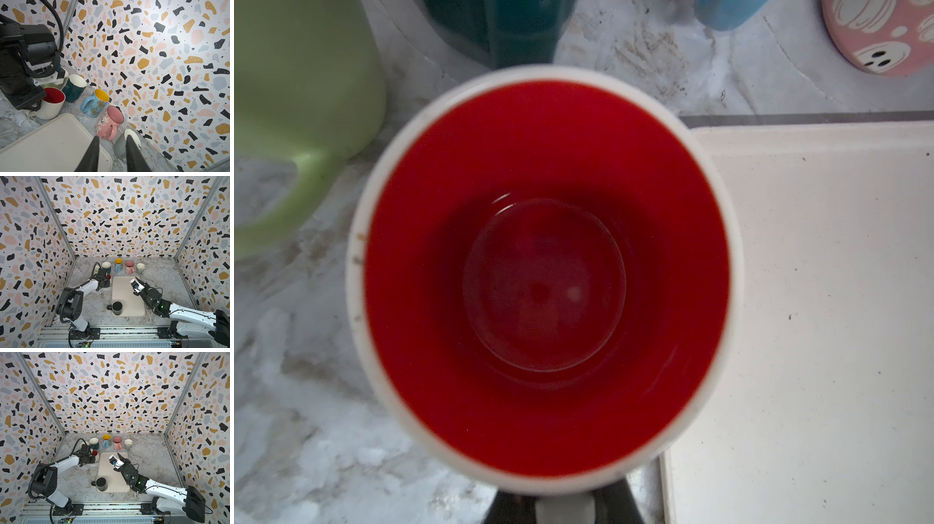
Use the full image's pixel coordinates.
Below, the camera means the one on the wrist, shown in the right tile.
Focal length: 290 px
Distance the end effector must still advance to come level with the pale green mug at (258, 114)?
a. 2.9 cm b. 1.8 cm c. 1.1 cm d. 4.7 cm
a
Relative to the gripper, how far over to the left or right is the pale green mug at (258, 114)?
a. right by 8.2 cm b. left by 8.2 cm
b
